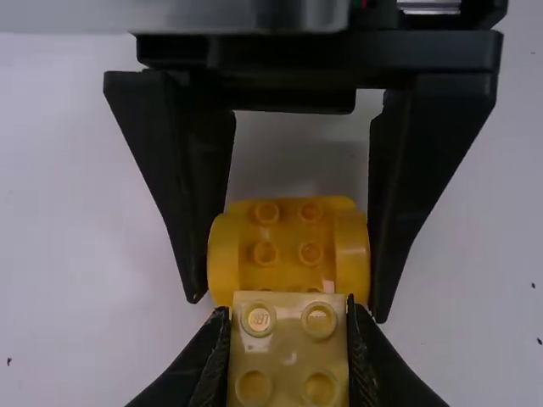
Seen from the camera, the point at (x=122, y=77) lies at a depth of 9 centimeters.
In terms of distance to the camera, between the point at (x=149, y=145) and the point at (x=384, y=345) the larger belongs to the point at (x=149, y=145).
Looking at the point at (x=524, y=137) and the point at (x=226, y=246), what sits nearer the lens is the point at (x=226, y=246).
